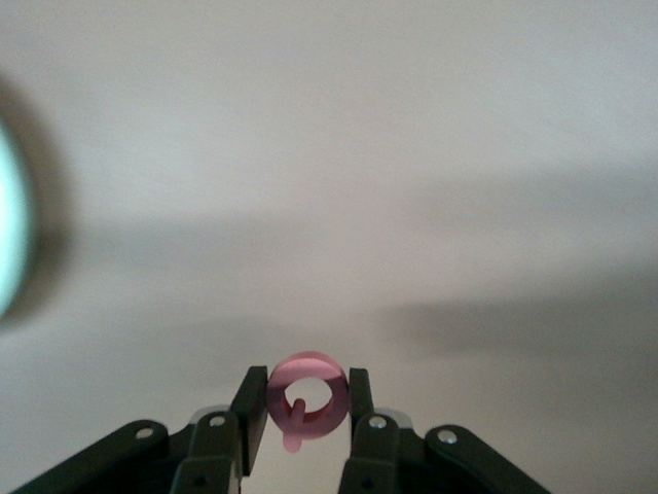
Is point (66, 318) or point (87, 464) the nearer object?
point (87, 464)

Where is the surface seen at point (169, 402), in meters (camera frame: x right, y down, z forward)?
(-0.112, 0.104, 0.273)

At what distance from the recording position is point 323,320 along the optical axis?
0.250 meters

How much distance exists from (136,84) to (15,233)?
0.112m

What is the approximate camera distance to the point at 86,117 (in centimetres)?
24.1

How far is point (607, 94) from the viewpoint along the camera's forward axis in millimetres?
209

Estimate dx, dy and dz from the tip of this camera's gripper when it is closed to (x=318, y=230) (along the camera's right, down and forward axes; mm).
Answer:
(2, -75, 75)

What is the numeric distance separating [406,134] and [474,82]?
0.146ft

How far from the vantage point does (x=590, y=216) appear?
8.74 inches

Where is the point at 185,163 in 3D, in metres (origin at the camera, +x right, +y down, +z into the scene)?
(-0.089, -0.053, 0.240)

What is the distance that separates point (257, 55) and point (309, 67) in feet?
0.101

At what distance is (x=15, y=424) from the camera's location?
0.289m

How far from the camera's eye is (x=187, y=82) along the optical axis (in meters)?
0.231

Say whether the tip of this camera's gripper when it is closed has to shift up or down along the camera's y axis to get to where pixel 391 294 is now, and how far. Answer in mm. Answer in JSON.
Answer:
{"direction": "up", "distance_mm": 36}

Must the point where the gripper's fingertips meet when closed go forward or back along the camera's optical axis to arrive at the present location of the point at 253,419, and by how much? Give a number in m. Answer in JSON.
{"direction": "back", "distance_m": 0.030}

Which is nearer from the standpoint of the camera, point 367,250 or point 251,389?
point 251,389

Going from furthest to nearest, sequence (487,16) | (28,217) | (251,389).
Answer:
1. (28,217)
2. (487,16)
3. (251,389)

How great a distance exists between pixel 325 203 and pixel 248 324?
9.2 cm

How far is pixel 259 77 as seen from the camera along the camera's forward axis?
22.7 cm

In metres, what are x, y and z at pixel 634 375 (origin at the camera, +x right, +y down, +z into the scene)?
(0.181, 0.074, 0.236)

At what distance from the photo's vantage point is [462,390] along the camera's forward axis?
249mm

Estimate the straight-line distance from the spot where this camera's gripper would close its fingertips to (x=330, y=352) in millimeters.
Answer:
89

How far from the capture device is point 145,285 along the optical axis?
258 mm

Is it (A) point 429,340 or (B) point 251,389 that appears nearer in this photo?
(B) point 251,389

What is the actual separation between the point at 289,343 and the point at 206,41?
18.6 cm

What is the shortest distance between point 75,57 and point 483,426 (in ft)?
1.108

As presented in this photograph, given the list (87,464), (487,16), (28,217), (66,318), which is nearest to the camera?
(87,464)
